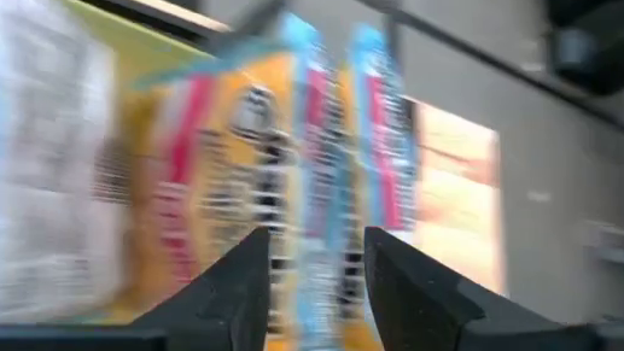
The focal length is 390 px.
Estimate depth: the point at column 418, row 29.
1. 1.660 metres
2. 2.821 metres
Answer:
1. 1.660 metres
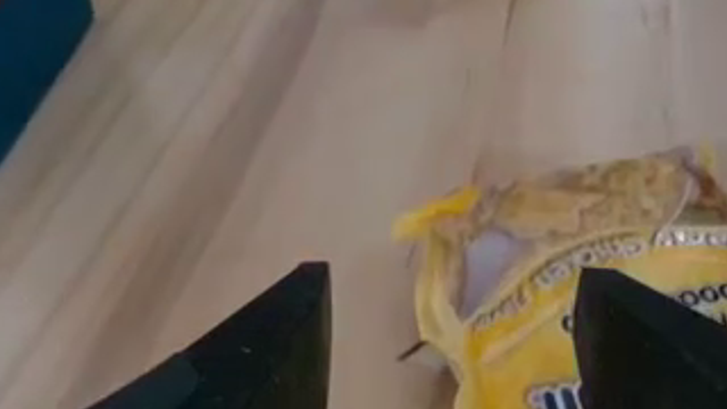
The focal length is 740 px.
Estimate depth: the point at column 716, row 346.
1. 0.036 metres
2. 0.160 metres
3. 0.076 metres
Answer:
3. 0.076 metres
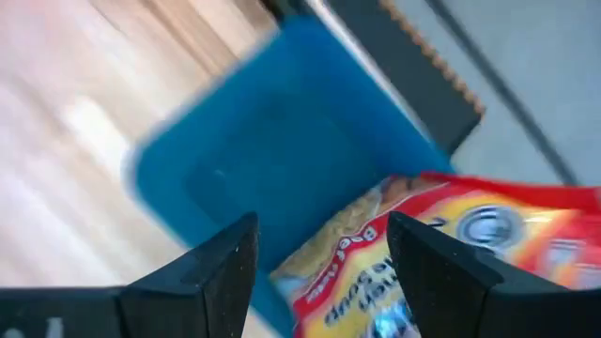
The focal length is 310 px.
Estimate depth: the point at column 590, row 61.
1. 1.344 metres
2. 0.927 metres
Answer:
1. 1.344 metres
